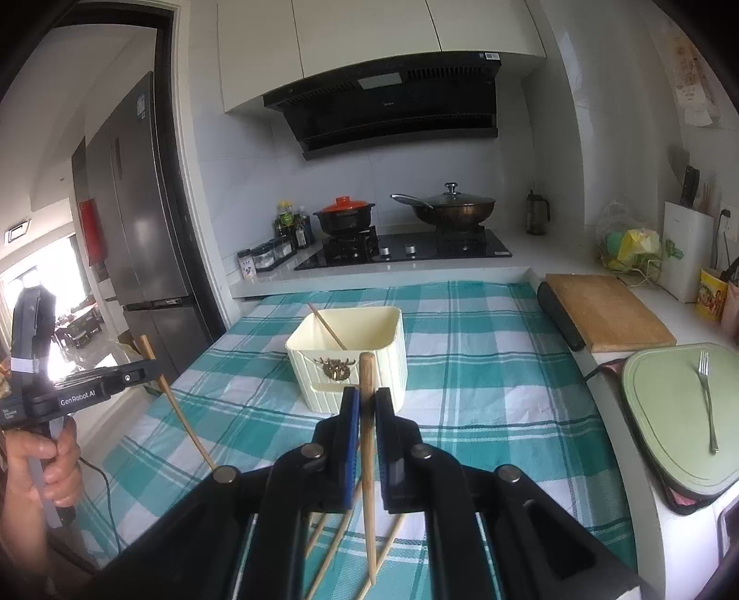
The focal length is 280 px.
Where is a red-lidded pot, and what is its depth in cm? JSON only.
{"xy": [347, 217], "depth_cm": 101.6}
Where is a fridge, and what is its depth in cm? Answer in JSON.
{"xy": [147, 269], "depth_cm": 101.6}
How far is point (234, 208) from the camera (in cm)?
100.3
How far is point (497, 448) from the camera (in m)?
0.317
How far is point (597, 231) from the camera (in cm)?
61.3
